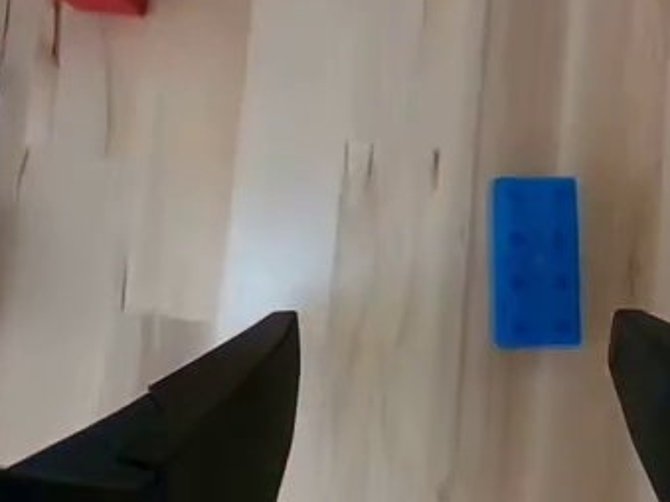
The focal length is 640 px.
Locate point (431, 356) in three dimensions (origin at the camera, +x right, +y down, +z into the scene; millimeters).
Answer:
(40, 42, 257)

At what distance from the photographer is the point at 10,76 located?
27.2 cm

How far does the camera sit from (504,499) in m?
0.253

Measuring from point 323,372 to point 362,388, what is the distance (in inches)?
0.67

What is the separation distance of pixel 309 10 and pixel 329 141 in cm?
5.5

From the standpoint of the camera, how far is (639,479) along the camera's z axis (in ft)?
0.817

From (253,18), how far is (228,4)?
0.012 meters

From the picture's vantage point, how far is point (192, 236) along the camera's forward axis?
0.265 m

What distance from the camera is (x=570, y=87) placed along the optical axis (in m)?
0.255

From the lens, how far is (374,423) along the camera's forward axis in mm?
257

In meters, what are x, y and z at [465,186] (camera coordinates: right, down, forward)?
(0.054, -0.026, 0.258)

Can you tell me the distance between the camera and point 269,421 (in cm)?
9.1

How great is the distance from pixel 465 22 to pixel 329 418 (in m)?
0.171

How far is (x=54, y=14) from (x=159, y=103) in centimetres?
5.8

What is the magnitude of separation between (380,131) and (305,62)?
42 mm

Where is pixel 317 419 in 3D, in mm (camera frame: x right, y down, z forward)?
(-6, 67, 259)

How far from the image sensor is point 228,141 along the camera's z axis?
10.44 inches

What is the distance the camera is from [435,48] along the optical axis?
0.853 ft
